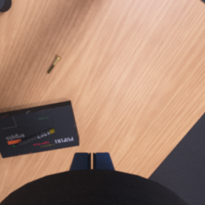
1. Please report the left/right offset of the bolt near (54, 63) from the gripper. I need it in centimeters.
7.1cm to the left
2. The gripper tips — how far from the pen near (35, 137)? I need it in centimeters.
approximately 31.4cm
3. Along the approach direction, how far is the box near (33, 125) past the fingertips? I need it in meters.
approximately 0.266m
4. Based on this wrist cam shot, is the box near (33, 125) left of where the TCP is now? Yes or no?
yes
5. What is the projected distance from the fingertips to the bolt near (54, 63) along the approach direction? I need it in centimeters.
approximately 29.2cm
